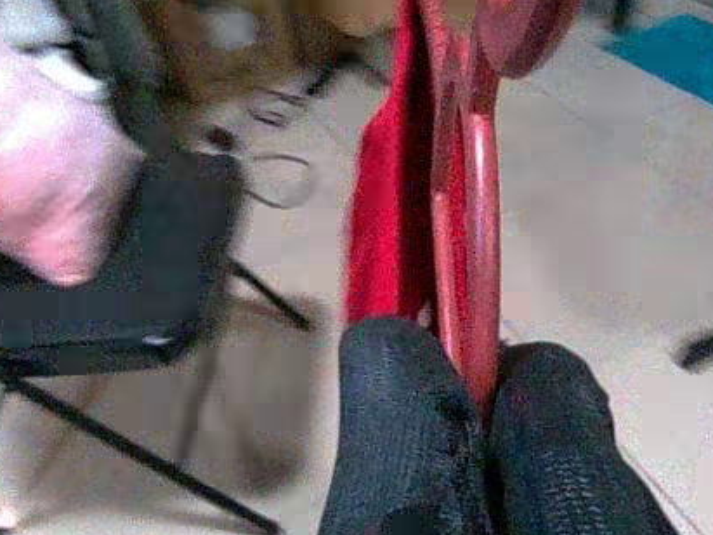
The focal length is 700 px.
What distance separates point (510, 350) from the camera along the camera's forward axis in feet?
0.290

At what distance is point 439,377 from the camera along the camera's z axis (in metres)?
0.077

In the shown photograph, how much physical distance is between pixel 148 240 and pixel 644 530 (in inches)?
36.06

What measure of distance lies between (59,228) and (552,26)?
0.865m

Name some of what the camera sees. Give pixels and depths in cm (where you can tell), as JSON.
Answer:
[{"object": "black folding chair", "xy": [125, 284], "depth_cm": 87.0}, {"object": "red bar", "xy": [462, 198]}]

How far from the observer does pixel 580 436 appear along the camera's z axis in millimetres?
68

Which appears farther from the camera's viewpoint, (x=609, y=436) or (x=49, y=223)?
(x=49, y=223)

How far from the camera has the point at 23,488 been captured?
3.719ft

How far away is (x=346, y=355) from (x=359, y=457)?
21 mm

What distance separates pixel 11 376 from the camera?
82.4cm

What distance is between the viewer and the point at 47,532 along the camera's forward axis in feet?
3.500

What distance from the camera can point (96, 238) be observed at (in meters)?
0.889

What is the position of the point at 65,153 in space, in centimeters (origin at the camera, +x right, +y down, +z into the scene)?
(-33.9, -13.0, 84.8)

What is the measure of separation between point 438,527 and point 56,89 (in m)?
0.912

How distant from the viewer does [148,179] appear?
40.39 inches

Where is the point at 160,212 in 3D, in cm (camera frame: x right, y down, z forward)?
(-26.3, -7.1, 96.5)

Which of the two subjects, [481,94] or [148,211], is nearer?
[481,94]

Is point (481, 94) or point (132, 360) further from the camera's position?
point (132, 360)
